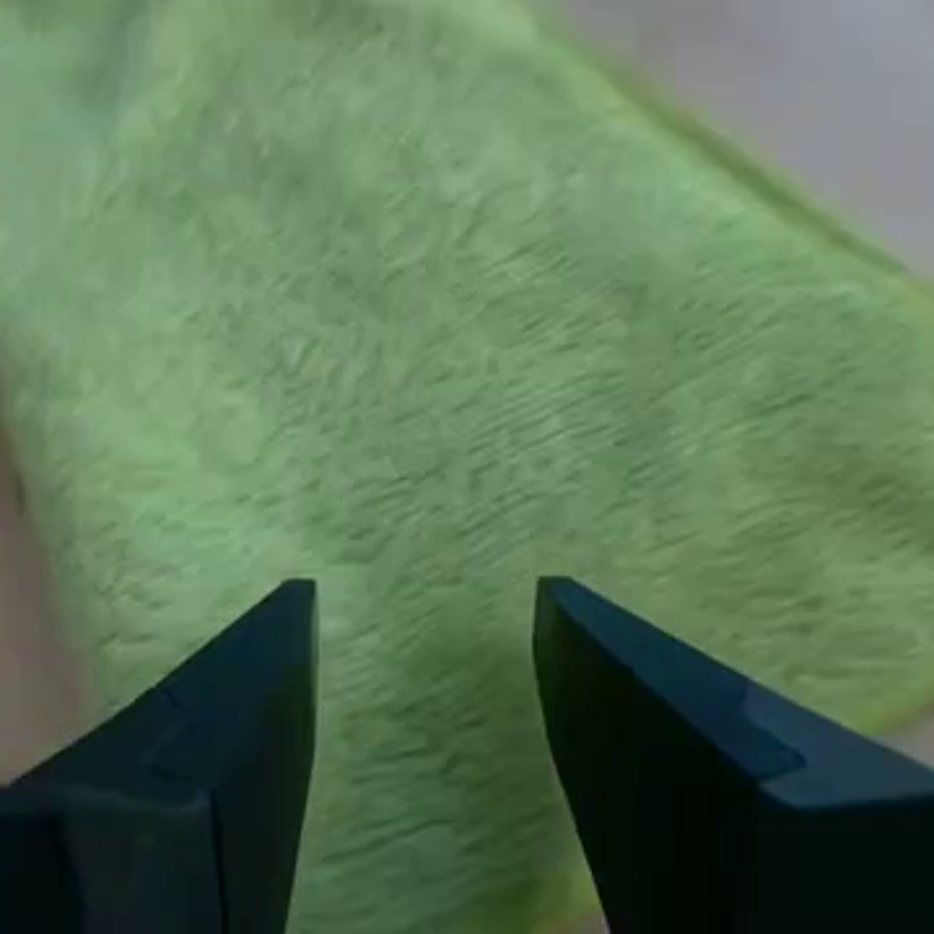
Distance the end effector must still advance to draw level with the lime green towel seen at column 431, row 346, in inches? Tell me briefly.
About 2.2 inches, forward only.
